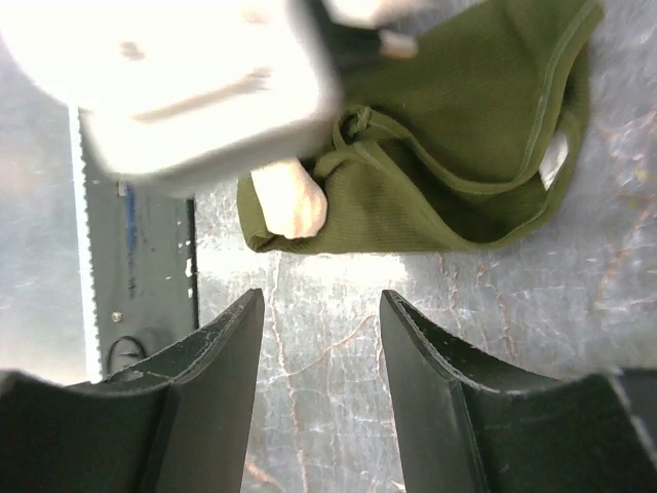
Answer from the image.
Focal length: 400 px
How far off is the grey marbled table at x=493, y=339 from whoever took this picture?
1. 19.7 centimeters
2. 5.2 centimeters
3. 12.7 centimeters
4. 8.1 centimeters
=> 1. 19.7 centimeters
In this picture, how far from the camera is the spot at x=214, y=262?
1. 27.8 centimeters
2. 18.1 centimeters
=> 1. 27.8 centimeters
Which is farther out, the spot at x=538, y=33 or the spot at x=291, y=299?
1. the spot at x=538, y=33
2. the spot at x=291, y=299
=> 2. the spot at x=291, y=299
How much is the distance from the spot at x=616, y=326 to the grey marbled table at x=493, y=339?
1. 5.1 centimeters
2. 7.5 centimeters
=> 1. 5.1 centimeters
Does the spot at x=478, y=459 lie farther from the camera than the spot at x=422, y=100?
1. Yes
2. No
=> 2. No
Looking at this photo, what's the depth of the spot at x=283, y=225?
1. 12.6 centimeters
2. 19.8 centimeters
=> 2. 19.8 centimeters
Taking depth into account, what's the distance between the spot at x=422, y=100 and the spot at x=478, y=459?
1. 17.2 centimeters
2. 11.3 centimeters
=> 1. 17.2 centimeters
